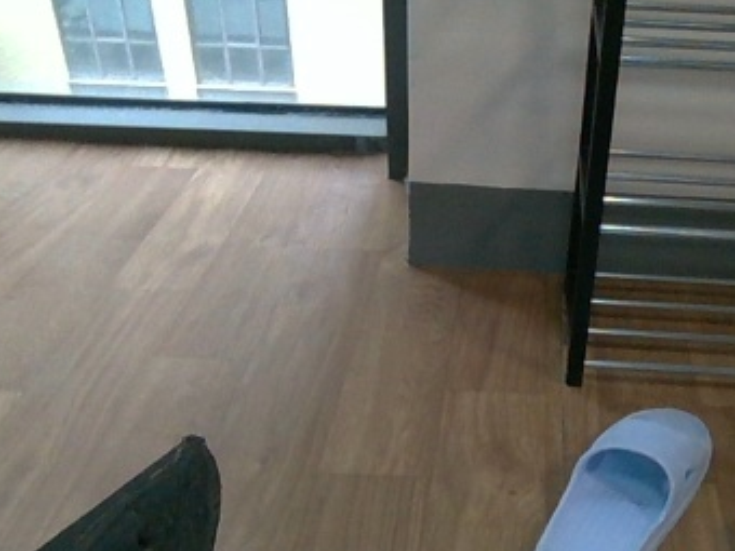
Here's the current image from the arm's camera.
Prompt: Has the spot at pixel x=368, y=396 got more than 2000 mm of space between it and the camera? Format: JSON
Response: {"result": false}

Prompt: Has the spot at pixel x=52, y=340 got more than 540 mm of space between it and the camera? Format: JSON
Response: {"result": true}

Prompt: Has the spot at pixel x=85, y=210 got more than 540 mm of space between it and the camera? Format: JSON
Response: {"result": true}

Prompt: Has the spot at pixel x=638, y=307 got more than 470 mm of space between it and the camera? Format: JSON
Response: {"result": true}

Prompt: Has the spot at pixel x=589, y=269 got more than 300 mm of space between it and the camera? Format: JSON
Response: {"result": true}

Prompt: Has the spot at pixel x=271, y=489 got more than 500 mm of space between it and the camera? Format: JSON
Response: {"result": true}

